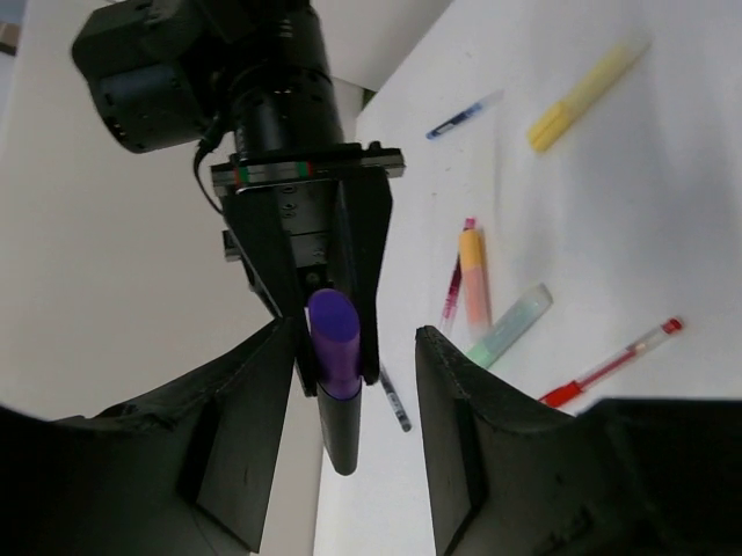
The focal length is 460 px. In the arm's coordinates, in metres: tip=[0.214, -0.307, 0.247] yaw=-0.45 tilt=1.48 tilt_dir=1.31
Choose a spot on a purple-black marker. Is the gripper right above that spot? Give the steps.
Purple-black marker: at (333, 315)
Spot straight below the gripper: (352, 332)
Gap right in the image ~ -0.003 m
Gap up in the image ~ 0.005 m
Image right, in the arm's axes = (cos(yaw), sin(yaw)) = (cos(-0.45), sin(-0.45)) = (0.900, -0.435)
Image up, in the arm's axes = (-sin(yaw), cos(yaw)) = (0.435, 0.900)
Move = gap right * image right + gap up * image up = -0.003 * (0.900, -0.435) + 0.005 * (0.435, 0.900) = (-0.001, 0.006) m
Goal = tip + move = (0.214, -0.307) + (-0.001, 0.006) = (0.213, -0.301) m
Distance to move = sqrt((-0.001)**2 + 0.006**2) = 0.006 m
Lined up (within 0.02 m)? 0.006 < 0.02, so yes
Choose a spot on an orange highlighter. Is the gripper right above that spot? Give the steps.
Orange highlighter: at (470, 242)
Spot straight below the gripper: (352, 332)
Gap right in the image ~ -0.183 m, ignoring height (the point only appears right of the landing spot because of the viewpoint)
Gap up in the image ~ 0.199 m
Image right, in the arm's axes = (cos(yaw), sin(yaw)) = (cos(-0.45), sin(-0.45)) = (0.900, -0.435)
Image up, in the arm's axes = (-sin(yaw), cos(yaw)) = (0.435, 0.900)
Move = gap right * image right + gap up * image up = -0.183 * (0.900, -0.435) + 0.199 * (0.435, 0.900) = (-0.078, 0.259) m
Goal = tip + move = (0.214, -0.307) + (-0.078, 0.259) = (0.136, -0.048) m
Distance to move = sqrt((-0.078)**2 + 0.259**2) = 0.270 m
Lined up (within 0.02 m)? 0.270 >= 0.02, so no
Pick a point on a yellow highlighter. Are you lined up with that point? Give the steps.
Yellow highlighter: at (560, 116)
Spot straight below the gripper: (352, 332)
Gap right in the image ~ -0.051 m, ignoring height (the point only appears right of the landing spot because of the viewpoint)
Gap up in the image ~ 0.257 m
Image right, in the arm's axes = (cos(yaw), sin(yaw)) = (cos(-0.45), sin(-0.45)) = (0.900, -0.435)
Image up, in the arm's axes = (-sin(yaw), cos(yaw)) = (0.435, 0.900)
Move = gap right * image right + gap up * image up = -0.051 * (0.900, -0.435) + 0.257 * (0.435, 0.900) = (0.066, 0.253) m
Goal = tip + move = (0.214, -0.307) + (0.066, 0.253) = (0.280, -0.054) m
Distance to move = sqrt(0.066**2 + 0.253**2) = 0.261 m
Lined up (within 0.02 m)? 0.261 >= 0.02, so no
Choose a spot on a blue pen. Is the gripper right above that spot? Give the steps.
Blue pen: at (493, 97)
Spot straight below the gripper: (352, 332)
Gap right in the image ~ -0.129 m, ignoring height (the point only appears right of the landing spot because of the viewpoint)
Gap up in the image ~ 0.363 m
Image right, in the arm's axes = (cos(yaw), sin(yaw)) = (cos(-0.45), sin(-0.45)) = (0.900, -0.435)
Image up, in the arm's axes = (-sin(yaw), cos(yaw)) = (0.435, 0.900)
Move = gap right * image right + gap up * image up = -0.129 * (0.900, -0.435) + 0.363 * (0.435, 0.900) = (0.042, 0.383) m
Goal = tip + move = (0.214, -0.307) + (0.042, 0.383) = (0.256, 0.076) m
Distance to move = sqrt(0.042**2 + 0.383**2) = 0.385 m
Lined up (within 0.02 m)? 0.385 >= 0.02, so no
